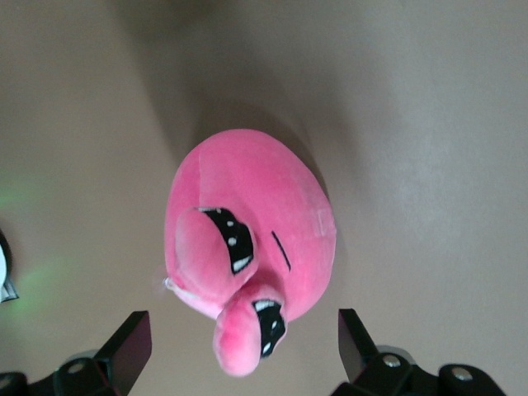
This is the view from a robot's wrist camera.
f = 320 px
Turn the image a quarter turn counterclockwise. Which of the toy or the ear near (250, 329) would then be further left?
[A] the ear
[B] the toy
B
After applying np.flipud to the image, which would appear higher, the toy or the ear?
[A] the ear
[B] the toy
A
